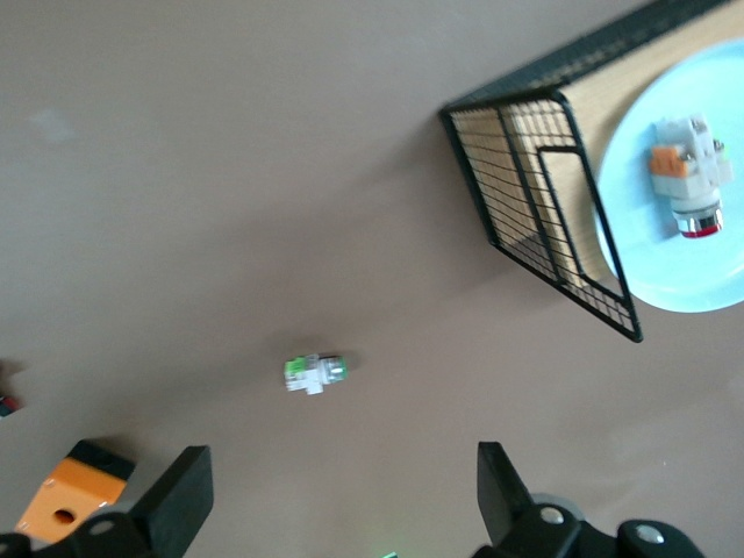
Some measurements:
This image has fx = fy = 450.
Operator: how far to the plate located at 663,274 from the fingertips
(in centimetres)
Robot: 29.6 cm.
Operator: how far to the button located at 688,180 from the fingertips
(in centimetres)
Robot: 27.5 cm.
